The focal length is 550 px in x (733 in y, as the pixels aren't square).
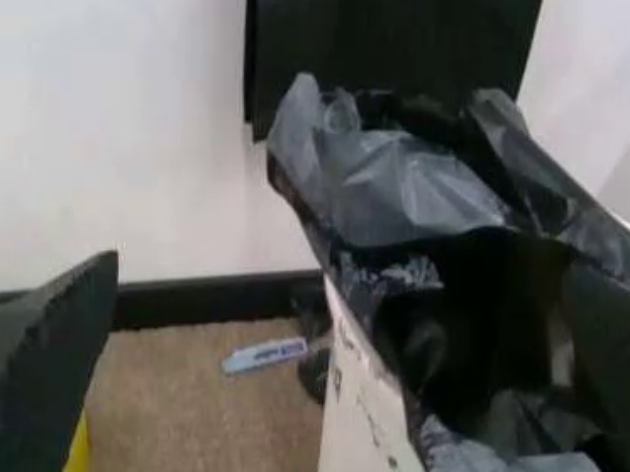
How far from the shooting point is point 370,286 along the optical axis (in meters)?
0.308

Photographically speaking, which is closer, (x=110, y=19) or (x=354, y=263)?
(x=354, y=263)

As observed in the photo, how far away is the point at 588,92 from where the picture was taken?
71.4cm

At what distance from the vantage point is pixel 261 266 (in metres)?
0.674

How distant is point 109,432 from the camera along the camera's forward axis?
21.75 inches

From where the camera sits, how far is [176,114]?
1.839 feet

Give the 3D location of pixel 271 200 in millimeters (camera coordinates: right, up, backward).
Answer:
(-49, 30, -641)

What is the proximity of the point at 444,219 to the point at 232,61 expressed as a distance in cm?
31.4

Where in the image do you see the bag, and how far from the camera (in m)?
(425, 183), 0.316 m

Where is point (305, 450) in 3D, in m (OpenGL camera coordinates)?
(-0.009, -0.175, -0.590)

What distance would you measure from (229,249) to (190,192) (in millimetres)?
77

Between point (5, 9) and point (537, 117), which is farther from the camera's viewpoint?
point (537, 117)

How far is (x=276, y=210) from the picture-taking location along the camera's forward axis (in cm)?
64.8

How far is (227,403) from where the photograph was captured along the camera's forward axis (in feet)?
1.998

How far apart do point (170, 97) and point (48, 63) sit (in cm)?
11.4

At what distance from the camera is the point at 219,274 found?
0.659 meters

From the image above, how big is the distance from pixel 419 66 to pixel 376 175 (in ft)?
1.008

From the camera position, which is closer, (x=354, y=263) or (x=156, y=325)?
(x=354, y=263)
